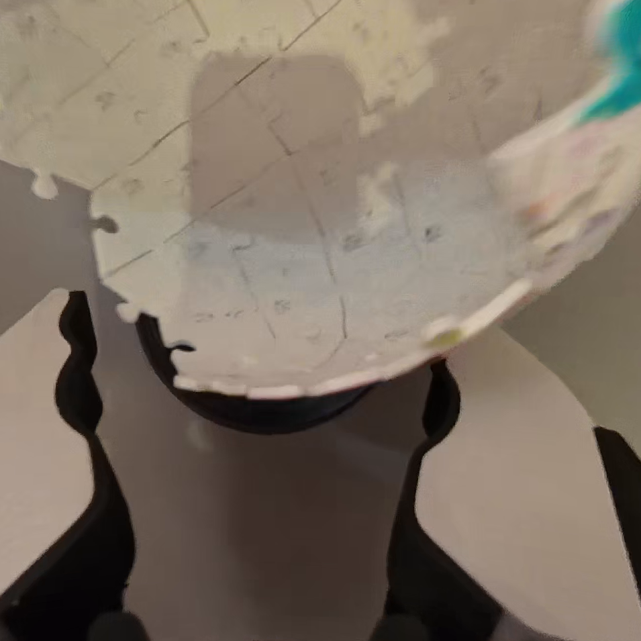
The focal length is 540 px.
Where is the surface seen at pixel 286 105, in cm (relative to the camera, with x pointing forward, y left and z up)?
(9.3, 0.7, 3.7)

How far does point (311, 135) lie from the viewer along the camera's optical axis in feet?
0.30

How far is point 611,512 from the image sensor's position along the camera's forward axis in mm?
77

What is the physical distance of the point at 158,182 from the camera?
0.326ft

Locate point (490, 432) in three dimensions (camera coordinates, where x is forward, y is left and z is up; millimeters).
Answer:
(88, -26, -18)

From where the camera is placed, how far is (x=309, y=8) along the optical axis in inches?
3.56

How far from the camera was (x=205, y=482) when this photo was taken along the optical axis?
17.5 cm

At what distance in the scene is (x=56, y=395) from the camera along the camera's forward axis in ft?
0.28

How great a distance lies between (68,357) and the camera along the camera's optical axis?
0.309 ft

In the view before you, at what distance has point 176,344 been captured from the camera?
0.10 m

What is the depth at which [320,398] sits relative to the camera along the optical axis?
0.16 m
